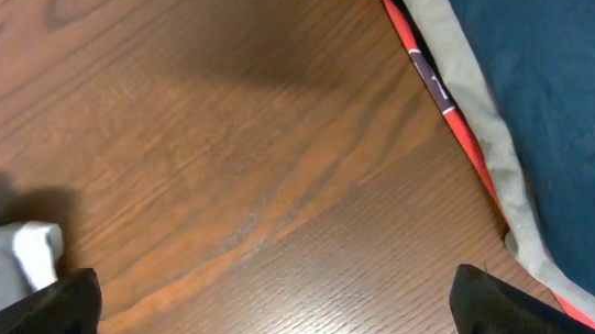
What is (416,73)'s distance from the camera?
0.257 meters

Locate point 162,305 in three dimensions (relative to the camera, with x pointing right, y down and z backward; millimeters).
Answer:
(-103, 106, -264)

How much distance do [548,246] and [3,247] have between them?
1.192 ft

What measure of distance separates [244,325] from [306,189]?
109 millimetres

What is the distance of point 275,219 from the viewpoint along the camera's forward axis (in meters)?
0.260

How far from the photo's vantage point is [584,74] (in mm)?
199

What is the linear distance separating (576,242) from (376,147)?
12.4 centimetres

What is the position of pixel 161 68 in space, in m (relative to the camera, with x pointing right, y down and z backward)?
(-0.108, -0.078, -0.274)

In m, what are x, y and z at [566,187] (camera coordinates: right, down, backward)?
(0.148, 0.011, -0.206)

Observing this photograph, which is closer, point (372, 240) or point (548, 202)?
point (548, 202)

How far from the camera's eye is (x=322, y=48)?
264 mm

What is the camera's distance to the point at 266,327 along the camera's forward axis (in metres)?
0.256

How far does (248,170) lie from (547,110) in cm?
18.7

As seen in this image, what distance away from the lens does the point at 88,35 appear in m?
0.281

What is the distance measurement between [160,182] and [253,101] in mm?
96

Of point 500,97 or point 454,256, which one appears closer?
point 500,97

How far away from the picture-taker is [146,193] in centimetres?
27.0

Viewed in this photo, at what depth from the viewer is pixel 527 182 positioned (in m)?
0.217

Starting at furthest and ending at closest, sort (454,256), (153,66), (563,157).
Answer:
(153,66) → (454,256) → (563,157)

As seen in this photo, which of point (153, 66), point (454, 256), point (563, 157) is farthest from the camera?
point (153, 66)

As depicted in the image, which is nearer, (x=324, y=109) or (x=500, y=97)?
(x=500, y=97)

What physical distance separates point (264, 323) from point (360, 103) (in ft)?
0.567

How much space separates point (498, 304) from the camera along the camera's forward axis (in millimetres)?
78
